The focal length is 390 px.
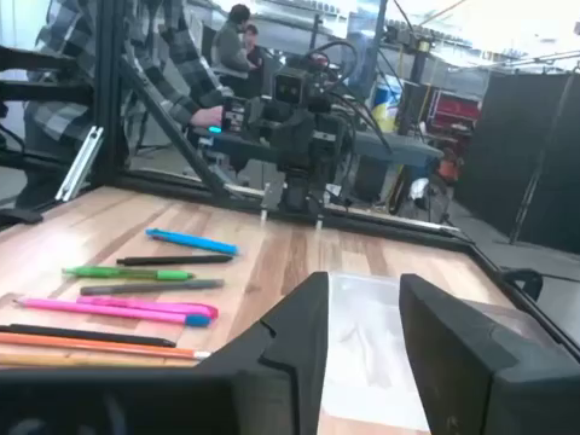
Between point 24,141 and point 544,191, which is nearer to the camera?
point 24,141

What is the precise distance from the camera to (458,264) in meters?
0.708

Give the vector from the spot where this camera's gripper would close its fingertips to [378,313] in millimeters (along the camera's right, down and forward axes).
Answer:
(91, 102, 377)

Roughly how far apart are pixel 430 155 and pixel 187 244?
97.0 centimetres

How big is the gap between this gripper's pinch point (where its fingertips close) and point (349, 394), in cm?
27.7

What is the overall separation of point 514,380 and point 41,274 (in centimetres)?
50.3

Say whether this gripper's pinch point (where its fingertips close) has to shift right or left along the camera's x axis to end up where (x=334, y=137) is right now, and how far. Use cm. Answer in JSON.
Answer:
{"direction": "right", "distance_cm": 4.6}

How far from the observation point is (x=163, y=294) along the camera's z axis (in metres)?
0.457

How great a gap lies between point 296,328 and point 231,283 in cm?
44.4

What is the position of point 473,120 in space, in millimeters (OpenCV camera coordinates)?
(2240, -1192, 4587)

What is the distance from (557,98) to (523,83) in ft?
1.854

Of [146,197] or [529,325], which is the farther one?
[146,197]

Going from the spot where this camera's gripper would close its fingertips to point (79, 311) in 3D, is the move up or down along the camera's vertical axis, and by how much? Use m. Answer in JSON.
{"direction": "down", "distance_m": 0.072}

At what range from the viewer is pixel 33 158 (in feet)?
2.641

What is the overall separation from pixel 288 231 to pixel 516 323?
15.47 inches

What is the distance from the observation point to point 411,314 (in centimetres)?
9.2

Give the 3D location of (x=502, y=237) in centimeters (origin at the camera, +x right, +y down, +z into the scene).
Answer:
(223.2, 21.0, 391.1)

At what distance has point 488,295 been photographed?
1.947ft

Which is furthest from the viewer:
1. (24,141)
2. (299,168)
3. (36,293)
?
(24,141)

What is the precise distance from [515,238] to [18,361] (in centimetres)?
423.3

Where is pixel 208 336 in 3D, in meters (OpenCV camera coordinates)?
(-0.080, 0.118, 0.396)

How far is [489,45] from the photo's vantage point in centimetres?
430.5

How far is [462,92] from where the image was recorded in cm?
454.5

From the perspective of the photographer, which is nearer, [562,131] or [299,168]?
[299,168]

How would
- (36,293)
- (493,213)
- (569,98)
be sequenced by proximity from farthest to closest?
(493,213), (569,98), (36,293)

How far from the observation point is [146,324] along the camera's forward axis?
0.400 m

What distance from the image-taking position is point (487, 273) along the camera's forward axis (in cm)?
67.7
